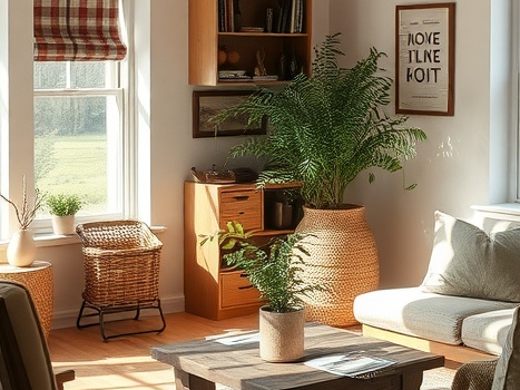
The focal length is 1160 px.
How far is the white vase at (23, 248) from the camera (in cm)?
636.7
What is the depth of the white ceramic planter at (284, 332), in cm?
449.2
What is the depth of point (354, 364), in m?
4.47
